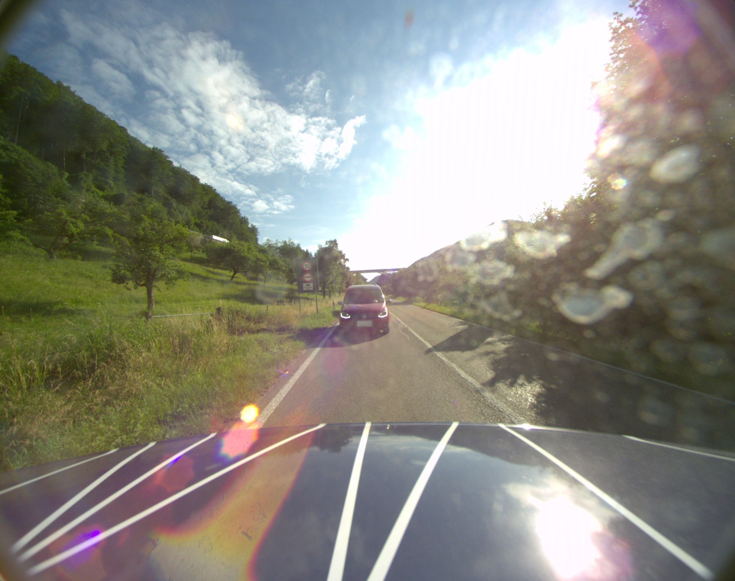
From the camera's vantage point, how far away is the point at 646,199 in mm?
4830

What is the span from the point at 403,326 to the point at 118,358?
9.07 metres

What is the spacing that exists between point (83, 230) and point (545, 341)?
3418cm

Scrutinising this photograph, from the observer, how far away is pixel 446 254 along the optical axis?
48.5 metres

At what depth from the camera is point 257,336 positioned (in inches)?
415

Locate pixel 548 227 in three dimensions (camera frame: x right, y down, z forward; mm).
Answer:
(5611, -2045, 8052)

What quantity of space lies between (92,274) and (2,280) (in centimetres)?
709

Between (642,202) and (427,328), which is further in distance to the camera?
(427,328)

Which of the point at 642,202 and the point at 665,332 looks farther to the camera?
the point at 665,332

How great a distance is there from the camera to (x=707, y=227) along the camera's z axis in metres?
4.26

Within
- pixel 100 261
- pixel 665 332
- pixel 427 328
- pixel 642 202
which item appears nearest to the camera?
pixel 642 202

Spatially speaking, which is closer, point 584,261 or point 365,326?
point 584,261

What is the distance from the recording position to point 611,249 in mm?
5845

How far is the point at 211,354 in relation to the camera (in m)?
6.32

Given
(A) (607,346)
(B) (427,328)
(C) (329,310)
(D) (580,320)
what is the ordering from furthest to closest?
(C) (329,310) > (B) (427,328) > (D) (580,320) > (A) (607,346)

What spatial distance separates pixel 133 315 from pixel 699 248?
20676mm

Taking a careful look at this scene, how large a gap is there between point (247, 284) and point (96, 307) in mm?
22757

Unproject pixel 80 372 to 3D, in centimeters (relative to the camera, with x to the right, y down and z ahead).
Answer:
(-458, 125, 410)

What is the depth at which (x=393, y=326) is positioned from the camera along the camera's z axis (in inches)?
454

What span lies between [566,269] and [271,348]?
334 inches

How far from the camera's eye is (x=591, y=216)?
6.99 m

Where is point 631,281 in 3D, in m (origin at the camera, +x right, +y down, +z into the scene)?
(6.50, -0.29, 6.39)

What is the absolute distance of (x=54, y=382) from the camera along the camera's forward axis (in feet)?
12.4
